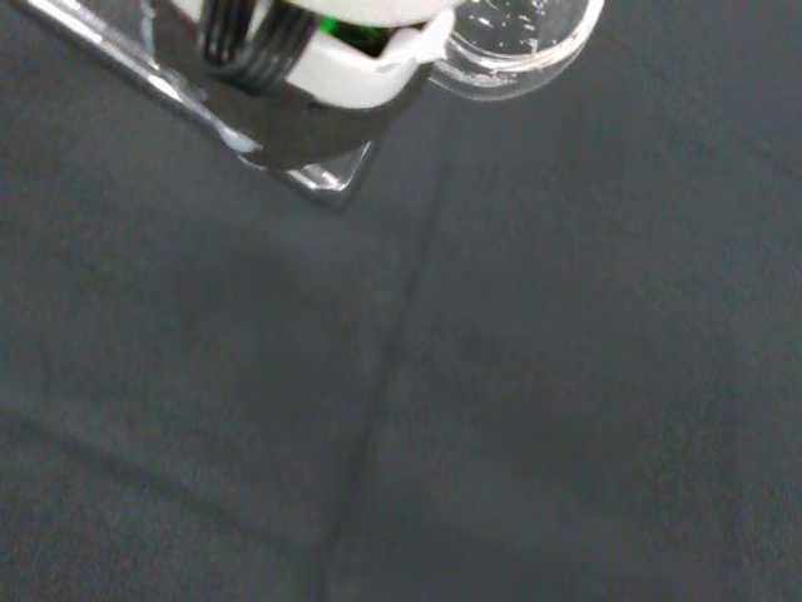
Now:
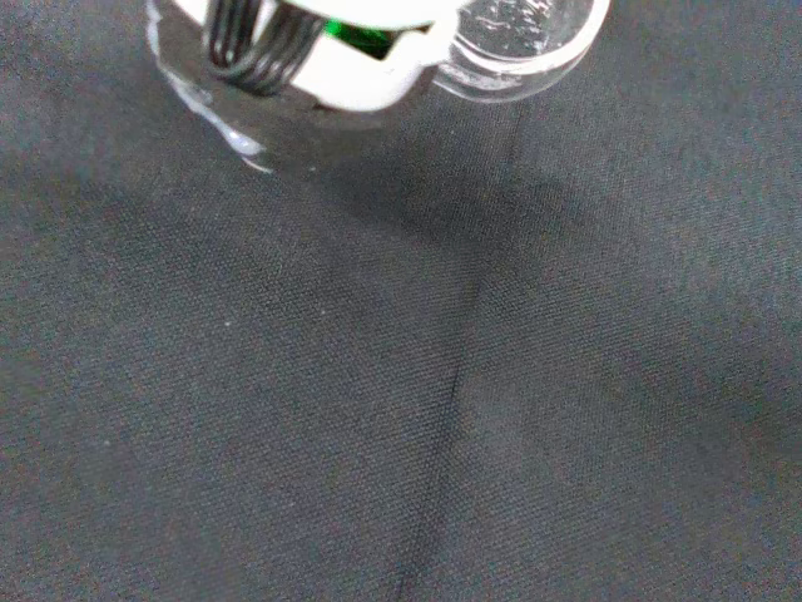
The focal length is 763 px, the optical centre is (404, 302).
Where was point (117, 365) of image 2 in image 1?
[157, 582]
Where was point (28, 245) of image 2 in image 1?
[113, 513]
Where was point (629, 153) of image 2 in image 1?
[419, 447]
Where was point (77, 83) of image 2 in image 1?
[136, 411]
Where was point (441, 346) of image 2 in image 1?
[314, 566]
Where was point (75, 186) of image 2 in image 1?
[136, 477]
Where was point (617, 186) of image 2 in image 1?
[410, 467]
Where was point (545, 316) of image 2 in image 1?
[367, 547]
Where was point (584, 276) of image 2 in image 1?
[388, 523]
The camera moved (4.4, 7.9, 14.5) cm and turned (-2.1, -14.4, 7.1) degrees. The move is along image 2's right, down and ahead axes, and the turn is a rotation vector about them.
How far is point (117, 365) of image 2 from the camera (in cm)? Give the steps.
Same point in image 1: (157, 582)
Lens distortion: small
Without the rotation = (157, 582) rotated by (2.1, 14.4, -7.1) degrees = (390, 555)
Shift in x = 390 − 117 = 273 px
Pixels from centre = 390 − 404 = -14 px
Depth = (focal length × move right − pixels from centre × move ahead) / shift = (763 × 4.4 − (-14) × 14.5) / 273 = (3357.2 − (-203)) / 273 = 3560.2 / 273 = 13.0 cm
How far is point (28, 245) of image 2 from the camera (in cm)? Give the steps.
Same point in image 1: (113, 513)
Lens distortion: small
Without the rotation = (113, 513) rotated by (2.1, 14.4, -7.1) degrees = (343, 493)
Shift in x = 343 − 28 = 315 px
Pixels from centre = 343 − 404 = -61 px
Depth = (focal length × move right − pixels from centre × move ahead) / shift = (763 × 4.4 − (-61) × 14.5) / 315 = (3357.2 − (-884.5)) / 315 = 4241.7 / 315 = 13.5 cm
